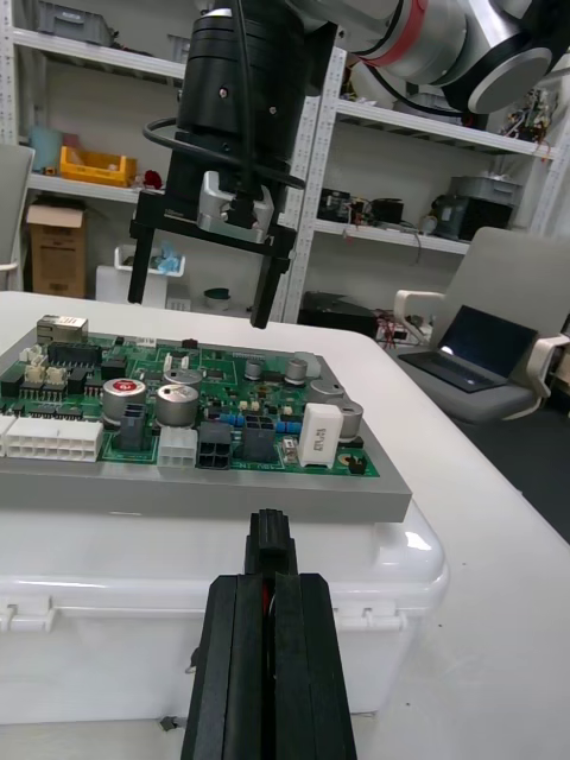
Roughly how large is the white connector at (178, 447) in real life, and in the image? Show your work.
Physical span ≈ 1.4 cm
Opposite edges: (158, 446), (196, 448)
Span in pixels = sqrt((196 - 158)^2 + (448 - 446)^2) = 38 px
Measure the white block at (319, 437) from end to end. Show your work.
Physical span ≈ 2.5 cm
Opposite edges: (315, 463), (326, 405)
Span in pixels = sqrt((326 - 315)^2 + (463 - 405)^2) = 59 px
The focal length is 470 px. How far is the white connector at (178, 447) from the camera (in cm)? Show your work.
Depth = focal length * physical span / span in pixels = 470 * 1.4 / 38 = 17.3 cm
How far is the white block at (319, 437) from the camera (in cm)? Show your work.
Depth = focal length * physical span / span in pixels = 470 * 2.5 / 59 = 19.9 cm
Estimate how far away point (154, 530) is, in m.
0.182
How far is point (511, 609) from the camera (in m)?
0.331
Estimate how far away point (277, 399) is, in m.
0.256
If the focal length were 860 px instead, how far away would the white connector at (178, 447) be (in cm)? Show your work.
Depth = focal length * physical span / span in pixels = 860 * 1.4 / 38 = 31.7 cm
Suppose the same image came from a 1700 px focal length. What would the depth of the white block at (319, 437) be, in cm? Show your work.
Depth = focal length * physical span / span in pixels = 1700 * 2.5 / 59 = 72.0 cm
